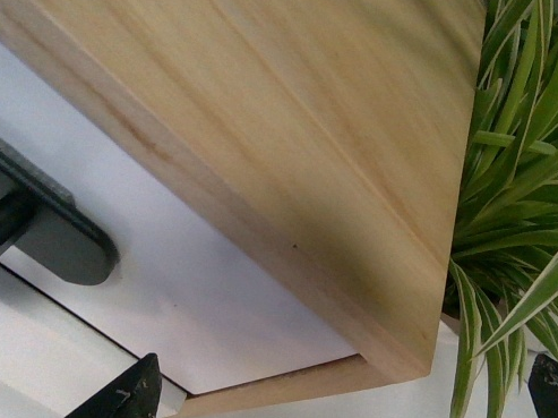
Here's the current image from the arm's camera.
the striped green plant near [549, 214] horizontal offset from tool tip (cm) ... 12 right
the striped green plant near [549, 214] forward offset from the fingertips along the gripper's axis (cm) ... 14
